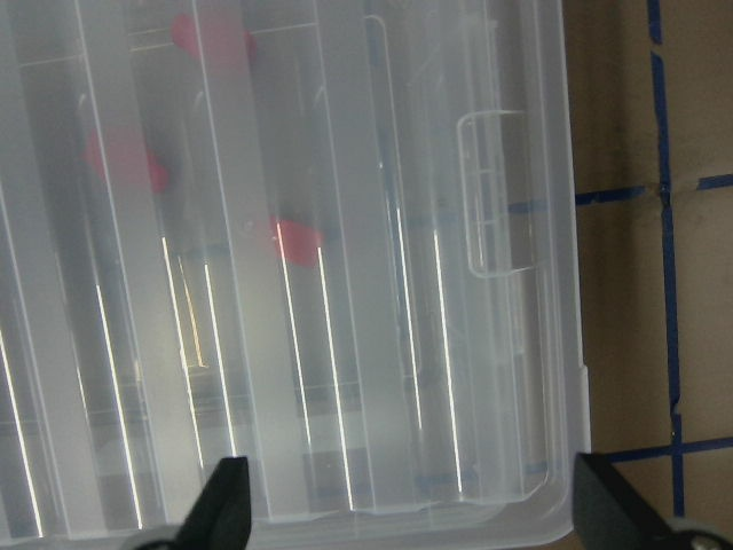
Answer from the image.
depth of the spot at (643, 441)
48.3 cm
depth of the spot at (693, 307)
46.6 cm
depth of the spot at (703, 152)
44.7 cm
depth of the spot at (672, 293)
46.4 cm
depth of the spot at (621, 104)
44.3 cm
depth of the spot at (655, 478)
48.8 cm
